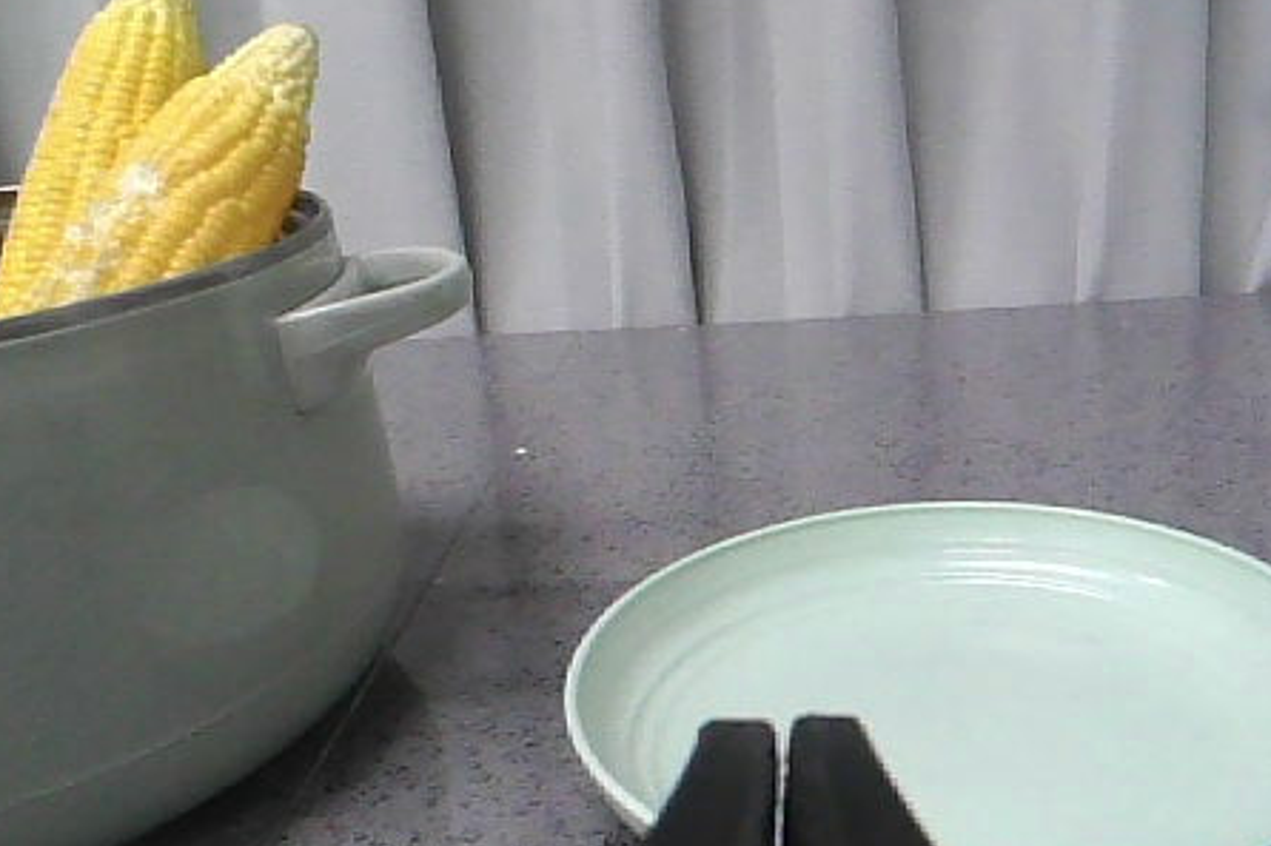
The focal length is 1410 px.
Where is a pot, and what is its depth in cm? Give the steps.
Position in the image: (141, 519)
Edges: (69, 310), (234, 777)
Apparent size = √((234 - 69)² + (777 - 310)²) = 495 px
Actual size ≈ 11.7 cm
Depth = focal length × actual size / apparent size = 1410 × 11.7 / 495 = 33.3 cm
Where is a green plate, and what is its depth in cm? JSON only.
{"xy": [1115, 713], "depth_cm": 36.0}
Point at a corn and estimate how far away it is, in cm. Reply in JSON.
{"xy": [135, 55], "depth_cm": 41.8}
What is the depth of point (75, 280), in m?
0.35
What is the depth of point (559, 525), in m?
0.53
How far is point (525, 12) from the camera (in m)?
0.76
